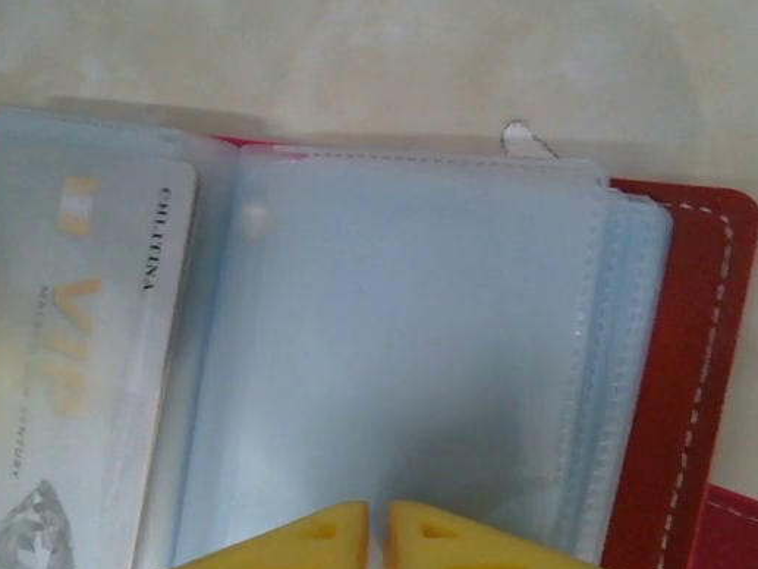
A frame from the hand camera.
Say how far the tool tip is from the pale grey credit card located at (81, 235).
roughly 77 mm

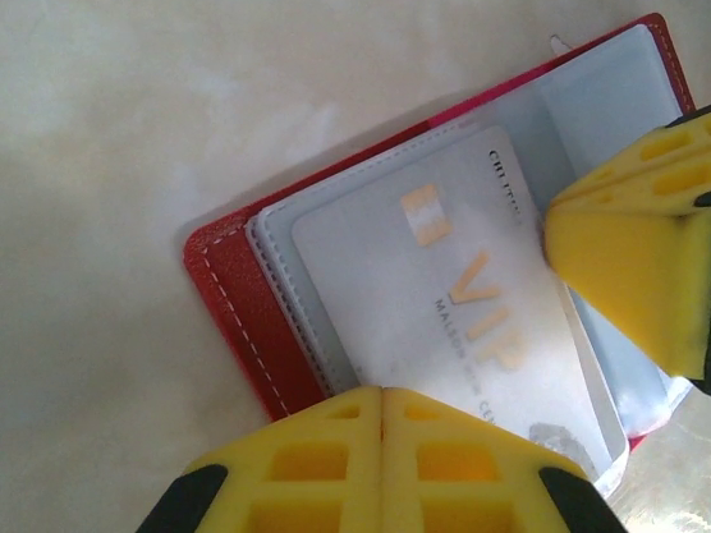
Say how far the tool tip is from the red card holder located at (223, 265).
roughly 40 mm

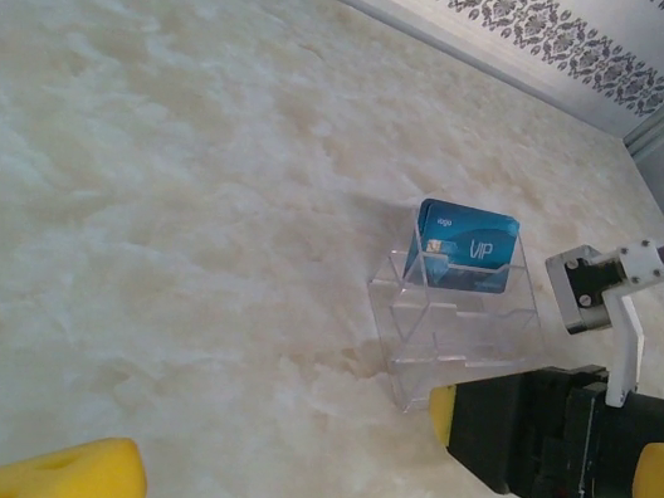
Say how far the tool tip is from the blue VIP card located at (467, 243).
roughly 265 mm

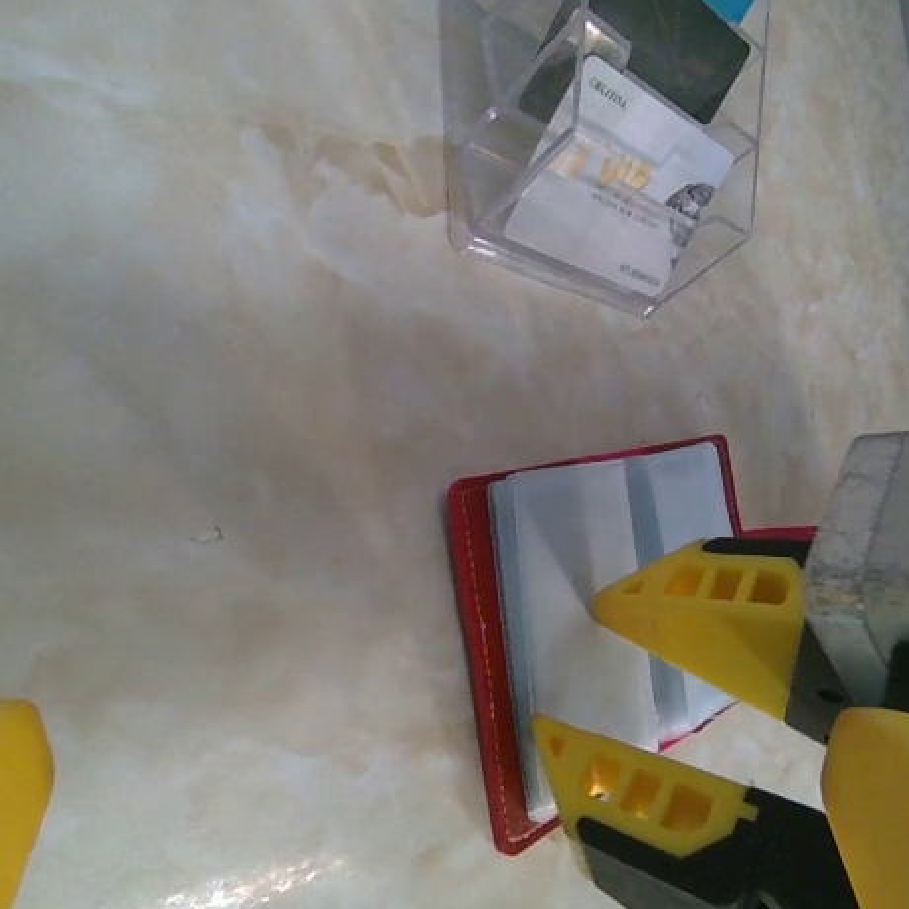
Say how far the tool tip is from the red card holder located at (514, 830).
roughly 134 mm

